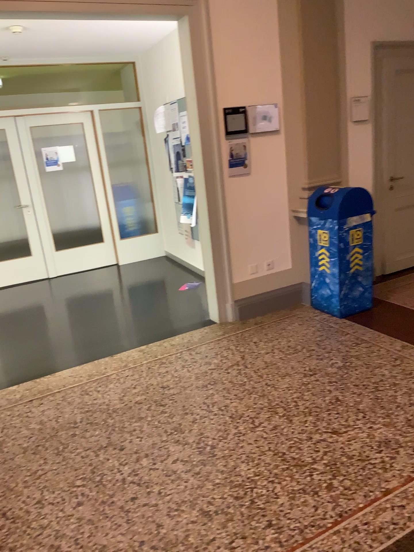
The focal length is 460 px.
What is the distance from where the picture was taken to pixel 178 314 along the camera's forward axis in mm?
4379

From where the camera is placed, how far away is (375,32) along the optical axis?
4234 mm

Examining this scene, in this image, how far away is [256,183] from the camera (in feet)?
13.0

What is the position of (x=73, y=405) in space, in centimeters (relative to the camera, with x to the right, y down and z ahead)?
(-86, 88, 297)

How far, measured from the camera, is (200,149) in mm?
3652

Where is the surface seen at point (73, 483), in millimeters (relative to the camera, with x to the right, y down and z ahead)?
(-655, 1051, 2264)

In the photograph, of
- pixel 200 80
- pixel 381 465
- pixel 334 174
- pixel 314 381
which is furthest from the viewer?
pixel 334 174

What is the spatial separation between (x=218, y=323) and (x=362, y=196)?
1610mm

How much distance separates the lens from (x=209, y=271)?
394 centimetres

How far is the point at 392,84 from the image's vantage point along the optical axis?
4383mm

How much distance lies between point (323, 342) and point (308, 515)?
1.70m

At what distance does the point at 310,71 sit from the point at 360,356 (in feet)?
7.93

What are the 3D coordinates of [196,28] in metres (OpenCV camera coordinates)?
(-0.07, -1.83, 3.47)

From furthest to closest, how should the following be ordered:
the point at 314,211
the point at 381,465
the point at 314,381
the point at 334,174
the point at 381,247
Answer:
the point at 381,247 > the point at 334,174 > the point at 314,211 > the point at 314,381 > the point at 381,465

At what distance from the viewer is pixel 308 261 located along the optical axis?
4141mm

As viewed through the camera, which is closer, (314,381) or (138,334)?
(314,381)

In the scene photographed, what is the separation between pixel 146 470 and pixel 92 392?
3.10 ft

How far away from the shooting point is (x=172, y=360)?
3.45 meters

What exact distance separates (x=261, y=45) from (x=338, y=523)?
3.41m

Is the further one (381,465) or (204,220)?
(204,220)

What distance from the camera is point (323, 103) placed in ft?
13.4

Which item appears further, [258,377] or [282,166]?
[282,166]

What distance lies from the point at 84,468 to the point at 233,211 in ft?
7.61
